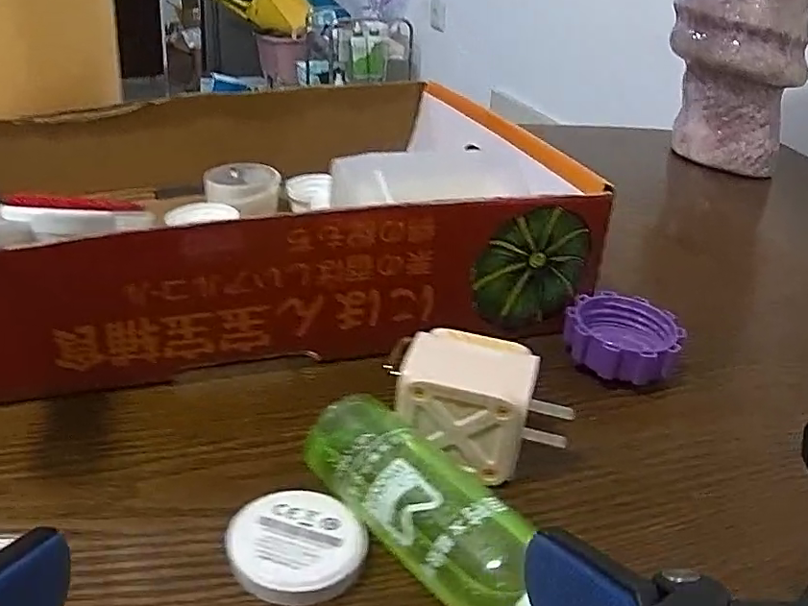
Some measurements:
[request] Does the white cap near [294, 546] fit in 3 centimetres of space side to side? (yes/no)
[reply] no
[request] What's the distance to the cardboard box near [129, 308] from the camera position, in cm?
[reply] 26.5
